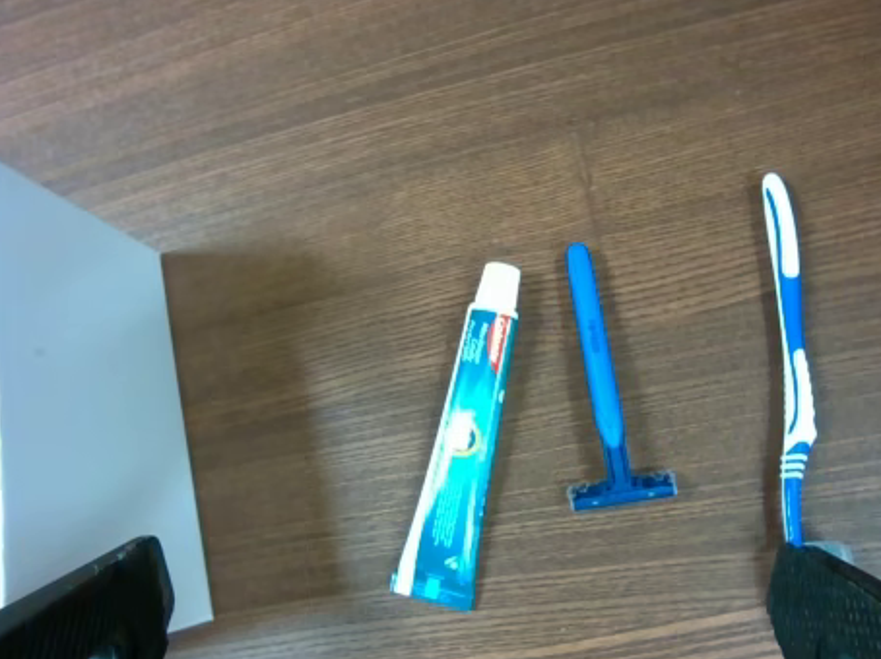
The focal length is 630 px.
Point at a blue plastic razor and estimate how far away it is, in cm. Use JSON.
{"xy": [621, 489], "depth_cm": 24.7}
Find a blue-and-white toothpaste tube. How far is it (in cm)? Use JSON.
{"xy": [437, 568], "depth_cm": 25.6}
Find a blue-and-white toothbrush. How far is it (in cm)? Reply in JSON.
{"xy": [783, 225], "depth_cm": 26.4}
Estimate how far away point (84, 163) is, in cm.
35.1
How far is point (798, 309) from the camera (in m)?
0.26
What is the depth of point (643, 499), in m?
0.25
